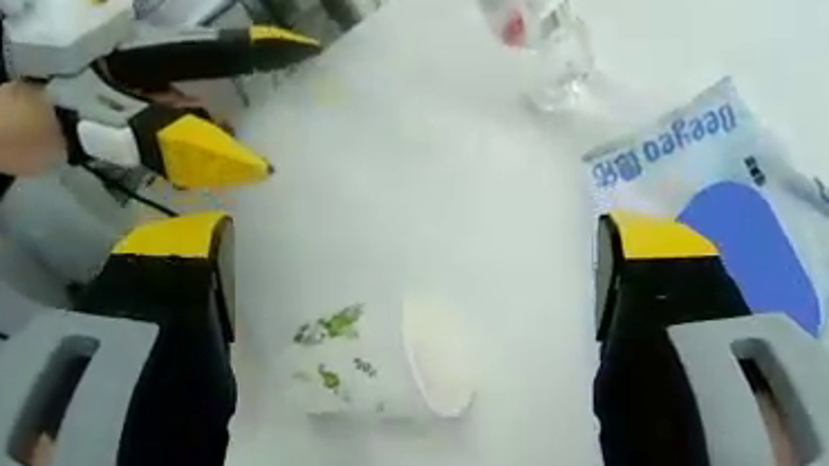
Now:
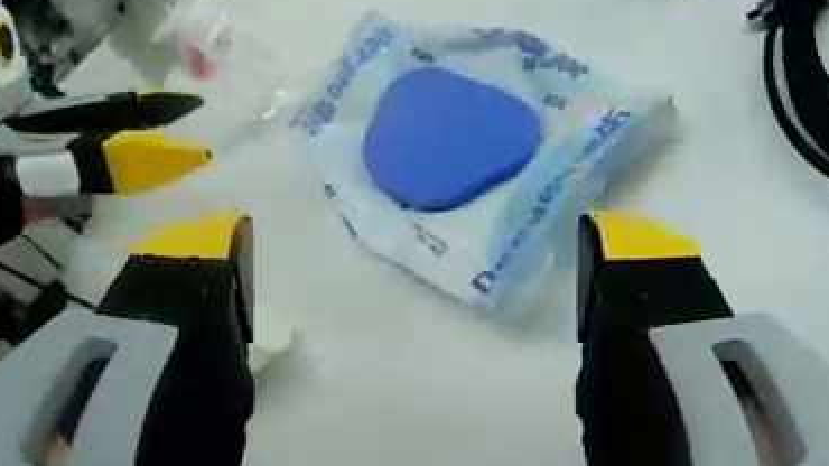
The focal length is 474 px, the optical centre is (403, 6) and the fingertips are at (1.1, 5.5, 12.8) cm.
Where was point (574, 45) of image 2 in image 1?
out of view
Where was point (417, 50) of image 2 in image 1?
[753, 160]
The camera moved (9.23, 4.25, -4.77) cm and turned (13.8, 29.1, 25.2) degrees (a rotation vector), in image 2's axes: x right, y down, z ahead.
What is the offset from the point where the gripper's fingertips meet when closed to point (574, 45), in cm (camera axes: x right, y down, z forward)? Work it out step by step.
Same point in image 1: out of view, so can't triangulate
Depth by eye: about 22.6 cm
Right of the camera: about 8.6 cm
Down from the camera: about 2.0 cm
Offset = (right, down, depth) - fingertips = (8.6, 2.0, 22.6) - (1.1, 5.5, 12.8) = (7.5, -3.5, 9.8) cm
Is that point where the fingertips would close? no
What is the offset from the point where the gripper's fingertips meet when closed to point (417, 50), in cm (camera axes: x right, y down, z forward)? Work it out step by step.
Same point in image 1: (753, 160)
Lens distortion: too large to triangulate
Depth by eye: about 28.8 cm
Right of the camera = (x - centre x) * depth / focal length = (417 - 403) * 28.8 / 474 = 0.9 cm
Down from the camera = (y - centre y) * depth / focal length = (50 - 6) * 28.8 / 474 = 2.7 cm
Offset = (right, down, depth) - fingertips = (0.9, 2.7, 28.8) - (1.1, 5.5, 12.8) = (-0.2, -2.8, 16.0) cm
Is that point where the fingertips would close? no
